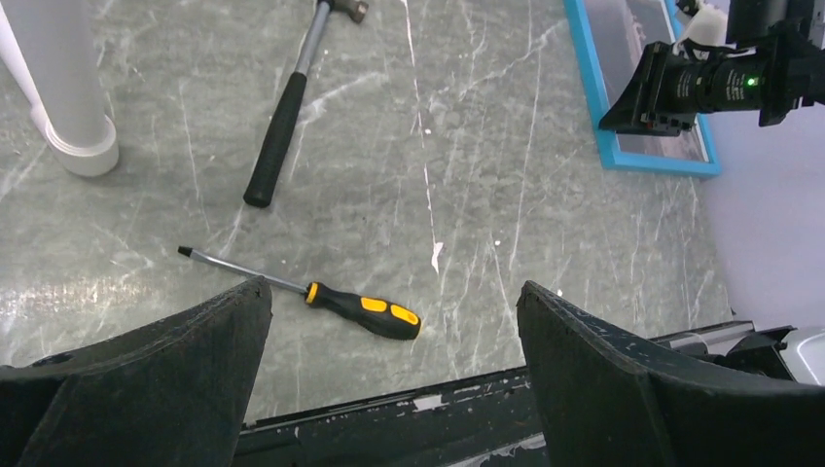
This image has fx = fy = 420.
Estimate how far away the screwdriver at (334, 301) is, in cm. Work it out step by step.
True size ≈ 19.8 cm
Opposite edges: (178, 249), (419, 330)
Size in the image = √((419 − 178)² + (330 − 249)²) = 254 px
Depth = focal length × true size / size in the image = 420 × 19.8 / 254 = 32.7 cm
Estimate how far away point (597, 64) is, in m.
0.621
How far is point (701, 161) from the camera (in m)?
0.747
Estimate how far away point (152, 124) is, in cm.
31.2
